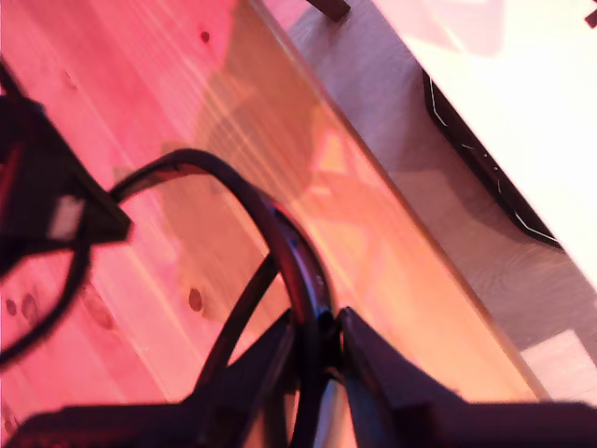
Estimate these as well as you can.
Does the surface at (475,365) appear closer to the camera than the surface at (307,59) in this picture?
Yes.
How far from the camera would you say the surface at (305,189) is? (Unit: meters)
0.239 m.
The surface at (426,314) — depth? (Unit: meters)
0.225 m.
Between the surface at (305,189) and the surface at (188,256), what's the distance? (Unit: meters)
0.097 m.
